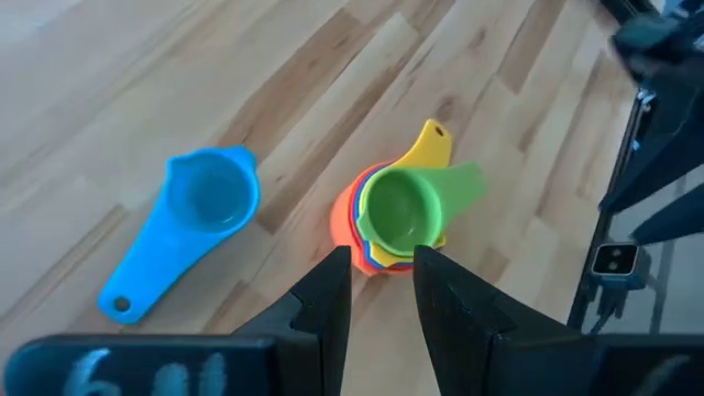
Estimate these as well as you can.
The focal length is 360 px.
Q: which way from the blue cup at (206,204) is the gripper in the image, left or right?
A: right
Q: Toward which side of the frame must the green measuring cup at (416,197) be moved to get to the blue cup at (206,204)? Say left or right.
A: left
